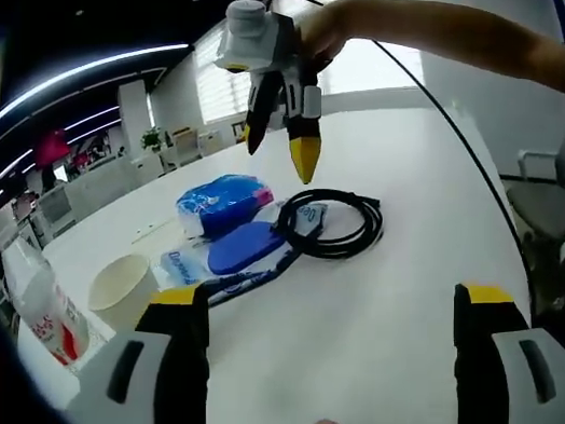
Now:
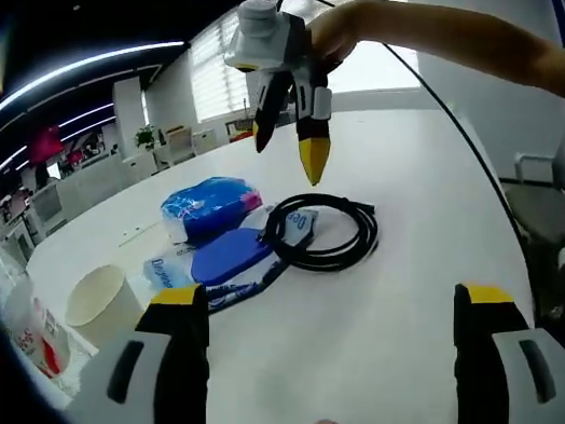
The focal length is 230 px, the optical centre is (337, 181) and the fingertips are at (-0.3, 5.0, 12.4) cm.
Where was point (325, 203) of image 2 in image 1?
[333, 197]
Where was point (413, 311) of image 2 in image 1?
[415, 306]
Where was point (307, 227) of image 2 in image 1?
[316, 219]
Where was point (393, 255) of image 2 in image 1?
[397, 244]
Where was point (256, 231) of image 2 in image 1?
[268, 224]
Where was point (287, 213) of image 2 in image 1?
[298, 206]
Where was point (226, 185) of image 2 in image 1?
[239, 182]
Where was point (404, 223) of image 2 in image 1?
[408, 219]
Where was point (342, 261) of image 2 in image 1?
[349, 249]
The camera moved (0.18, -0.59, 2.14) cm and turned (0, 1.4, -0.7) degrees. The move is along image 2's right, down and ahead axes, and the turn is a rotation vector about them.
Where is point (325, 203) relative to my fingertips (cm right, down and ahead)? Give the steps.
Same point in image 1: (333, 197)
Lens distortion: small
With the camera's turn undone = (333, 197) rotated by (0, -1.4, 0.7) degrees = (327, 197)
Shift in y = 197 - 203 = -6 px, too small to triangulate
Depth ≈ 31.5 cm
Right of the camera = (x - centre x) · depth / focal length = (325 - 337) · 31.5 / 230 = -1.6 cm
Down from the camera = (y - centre y) · depth / focal length = (203 - 181) · 31.5 / 230 = 3.0 cm
From the fingertips = (right, down, depth) - fingertips = (-1.6, 3.0, 31.5) - (-0.3, 5.0, 12.4) = (-1.3, -2.0, 19.1) cm
Between the fingers? no
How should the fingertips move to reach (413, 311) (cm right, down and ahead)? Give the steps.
Same point in image 1: (415, 306)
Lens distortion: too large to triangulate
Depth ≈ 15.5 cm
Right of the camera ≈ 6.1 cm
Down from the camera ≈ 10.4 cm
From the fingertips = (right, down, depth) - fingertips = (6.1, 10.4, 15.5) - (-0.3, 5.0, 12.4) = (6.4, 5.4, 3.1) cm
Between the fingers? no
